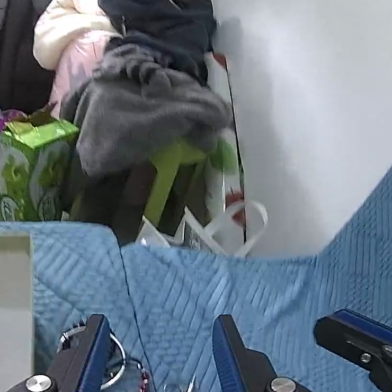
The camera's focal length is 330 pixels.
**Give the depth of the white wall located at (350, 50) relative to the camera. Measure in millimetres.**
Roughly 619 mm from the viewpoint.

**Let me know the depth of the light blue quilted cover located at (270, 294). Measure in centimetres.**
It's about 45.8 cm away.

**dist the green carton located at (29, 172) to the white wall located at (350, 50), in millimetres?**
Around 767 mm, point to point.

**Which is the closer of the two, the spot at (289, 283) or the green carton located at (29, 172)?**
The spot at (289, 283) is the nearer one.

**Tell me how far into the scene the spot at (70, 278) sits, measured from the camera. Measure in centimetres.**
33.3 cm from the camera.

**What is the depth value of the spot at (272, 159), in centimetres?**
81.8 cm or so.

